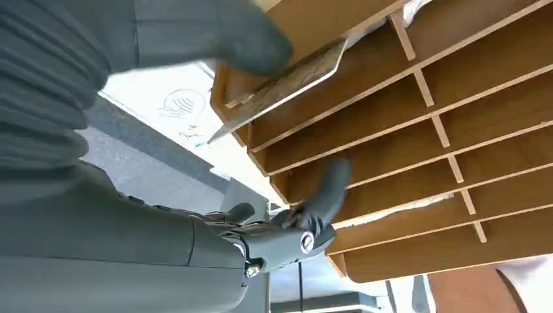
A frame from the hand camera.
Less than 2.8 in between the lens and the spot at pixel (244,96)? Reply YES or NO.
NO

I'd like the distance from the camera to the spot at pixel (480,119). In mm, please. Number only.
146

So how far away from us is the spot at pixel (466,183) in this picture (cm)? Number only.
15.6

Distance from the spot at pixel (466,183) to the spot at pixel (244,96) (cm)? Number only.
13.3

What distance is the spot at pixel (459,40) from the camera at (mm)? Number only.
119

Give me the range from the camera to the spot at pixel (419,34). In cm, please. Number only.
13.4

